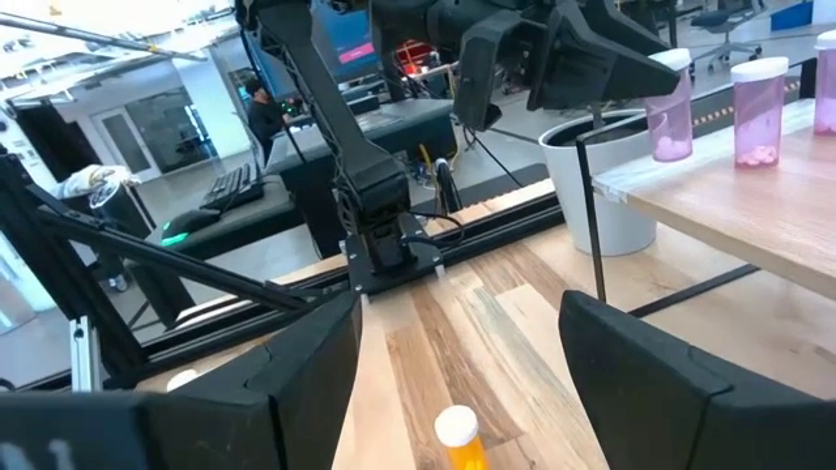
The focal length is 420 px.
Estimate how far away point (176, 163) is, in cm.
428.1
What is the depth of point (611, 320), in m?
0.085
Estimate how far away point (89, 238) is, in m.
0.472
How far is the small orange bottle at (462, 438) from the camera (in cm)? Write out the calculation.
Real size ≈ 2.3 cm
Edges: (442, 444), (479, 435)
Size in pixels = √((479 − 442)² + (444 − 435)²) = 38 px
Distance from the camera = focal length × real size / size in pixels = 420 × 2.3 / 38 = 25.4 cm
